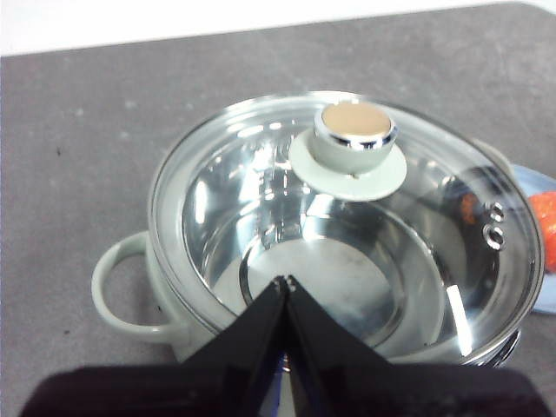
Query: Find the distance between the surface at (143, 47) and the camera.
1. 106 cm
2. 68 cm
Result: 2.
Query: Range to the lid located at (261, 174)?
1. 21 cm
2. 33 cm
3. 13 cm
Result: 2.
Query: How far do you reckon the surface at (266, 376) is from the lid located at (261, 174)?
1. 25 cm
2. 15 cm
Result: 1.
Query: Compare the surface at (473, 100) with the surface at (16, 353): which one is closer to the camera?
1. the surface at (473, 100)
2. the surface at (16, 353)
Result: 2.
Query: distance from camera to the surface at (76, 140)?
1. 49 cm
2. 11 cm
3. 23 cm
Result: 1.
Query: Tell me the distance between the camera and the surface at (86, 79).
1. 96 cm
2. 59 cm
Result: 2.
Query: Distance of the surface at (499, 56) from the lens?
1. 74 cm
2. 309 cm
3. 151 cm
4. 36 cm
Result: 1.
